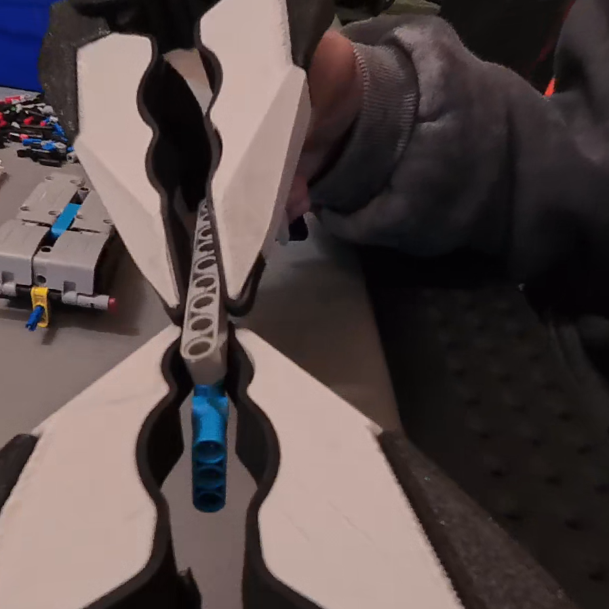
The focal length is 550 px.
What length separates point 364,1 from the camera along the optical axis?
351.6 cm

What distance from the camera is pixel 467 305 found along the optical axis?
354 millimetres

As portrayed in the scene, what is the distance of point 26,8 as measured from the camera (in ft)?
1.671

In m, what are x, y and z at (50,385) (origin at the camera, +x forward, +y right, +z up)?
(0.247, -0.125, -0.040)

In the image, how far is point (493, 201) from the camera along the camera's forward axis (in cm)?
34.0

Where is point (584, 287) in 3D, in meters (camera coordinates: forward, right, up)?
(0.385, 0.170, 0.005)

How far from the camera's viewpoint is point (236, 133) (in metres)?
0.138

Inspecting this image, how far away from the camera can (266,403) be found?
3.99 inches

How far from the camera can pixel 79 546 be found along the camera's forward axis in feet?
0.216

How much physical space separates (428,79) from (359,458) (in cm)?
26.1

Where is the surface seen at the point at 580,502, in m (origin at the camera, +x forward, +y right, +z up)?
(0.240, 0.111, -0.085)

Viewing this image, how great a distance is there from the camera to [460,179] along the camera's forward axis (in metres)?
0.326

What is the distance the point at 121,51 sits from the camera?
166 mm
